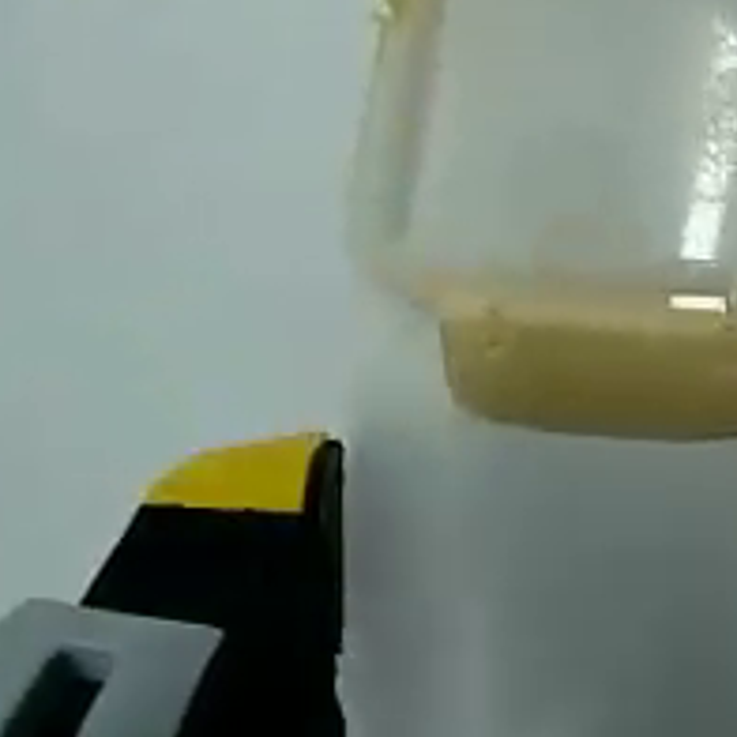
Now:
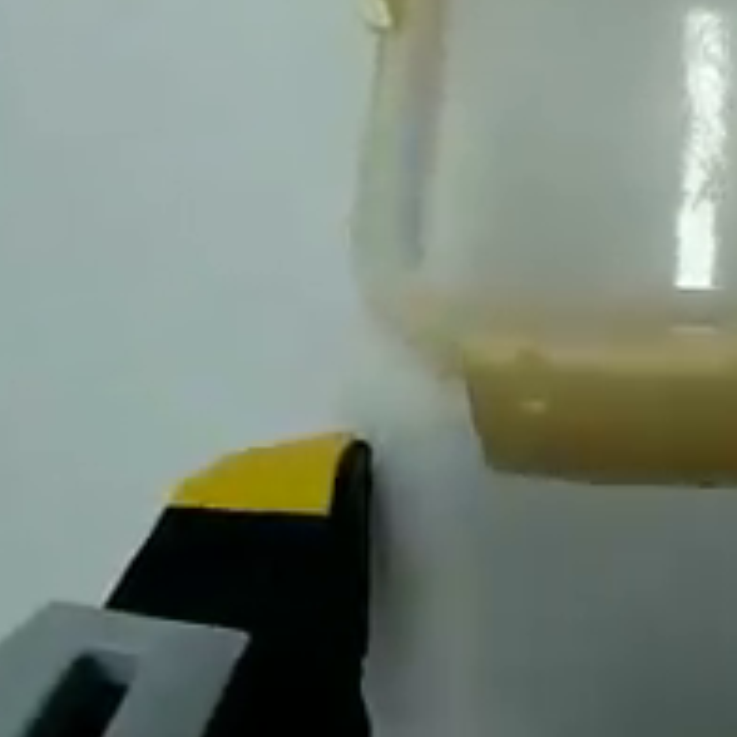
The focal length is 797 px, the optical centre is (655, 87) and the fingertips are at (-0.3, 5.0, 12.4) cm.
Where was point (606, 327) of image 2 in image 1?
[580, 296]
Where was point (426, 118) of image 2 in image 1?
[420, 103]
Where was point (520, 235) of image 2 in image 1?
[503, 210]
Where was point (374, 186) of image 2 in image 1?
[368, 164]
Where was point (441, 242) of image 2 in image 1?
[426, 216]
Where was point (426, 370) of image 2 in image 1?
[416, 332]
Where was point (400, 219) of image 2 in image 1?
[389, 195]
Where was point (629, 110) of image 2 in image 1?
[613, 100]
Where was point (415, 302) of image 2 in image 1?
[401, 270]
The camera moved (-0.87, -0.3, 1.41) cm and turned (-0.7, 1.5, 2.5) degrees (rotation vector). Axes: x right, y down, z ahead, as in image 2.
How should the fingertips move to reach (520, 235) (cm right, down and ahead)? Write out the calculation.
Match in image 1: (503, 210)
Lens distortion: small
With the camera's turn undone = (503, 210) rotated by (0.7, -1.5, -2.5) degrees = (487, 208)
Disparity in x = 487 − 520 = -33 px
Pixels from centre = 487 − 655 = -168 px
Depth = (focal length × move right − pixels from centre × move ahead) ÷ disparity = (797 × (-0.87) − (-168) × 1.41) ÷ (-33) = (-693.39 − (-236.88)) ÷ (-33) = -456.51 ÷ (-33) = 13.8 cm
Right of the camera = (x − centre x) × depth ÷ focal length = (520 − 655) × 13.8 ÷ 797 = -2.3 cm
Down from the camera = (y − centre y) × depth ÷ focal length = (235 − 87) × 13.8 ÷ 797 = 2.6 cm
Offset = (right, down, depth) − fingertips = (-2.3, 2.6, 13.8) − (-0.3, 5.0, 12.4) = (-2.0, -2.4, 1.4) cm
Would closing now pinch that exact spot? no
